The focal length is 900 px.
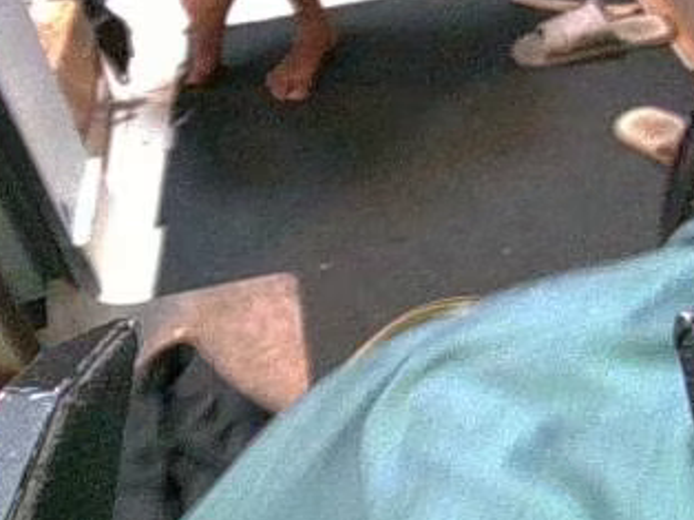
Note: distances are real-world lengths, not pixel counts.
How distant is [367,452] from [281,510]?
2.8 cm

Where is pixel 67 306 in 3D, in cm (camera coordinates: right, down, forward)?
(-34.1, 5.6, 108.4)

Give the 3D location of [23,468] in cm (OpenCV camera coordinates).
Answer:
(-2.8, 1.8, 7.8)

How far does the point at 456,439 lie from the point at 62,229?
918 millimetres

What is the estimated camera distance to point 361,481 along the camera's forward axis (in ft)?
0.784

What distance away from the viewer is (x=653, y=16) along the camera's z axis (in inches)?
55.30

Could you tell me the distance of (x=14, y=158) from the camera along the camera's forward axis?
0.981m

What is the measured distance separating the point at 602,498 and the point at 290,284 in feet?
2.991

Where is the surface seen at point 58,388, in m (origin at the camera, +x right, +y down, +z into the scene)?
(-0.029, 0.013, 0.088)

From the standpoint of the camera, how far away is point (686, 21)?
132.6cm

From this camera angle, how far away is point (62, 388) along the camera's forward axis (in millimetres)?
88

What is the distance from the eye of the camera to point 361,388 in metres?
0.263

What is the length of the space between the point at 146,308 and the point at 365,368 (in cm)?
88.8

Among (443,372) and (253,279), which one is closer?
(443,372)

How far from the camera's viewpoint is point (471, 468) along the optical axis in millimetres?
229

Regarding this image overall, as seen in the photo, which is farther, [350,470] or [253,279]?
[253,279]

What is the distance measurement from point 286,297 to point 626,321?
858mm

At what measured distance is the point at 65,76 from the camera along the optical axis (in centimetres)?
125.0

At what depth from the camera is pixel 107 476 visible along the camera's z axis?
97 millimetres

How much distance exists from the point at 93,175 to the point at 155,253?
0.453 ft
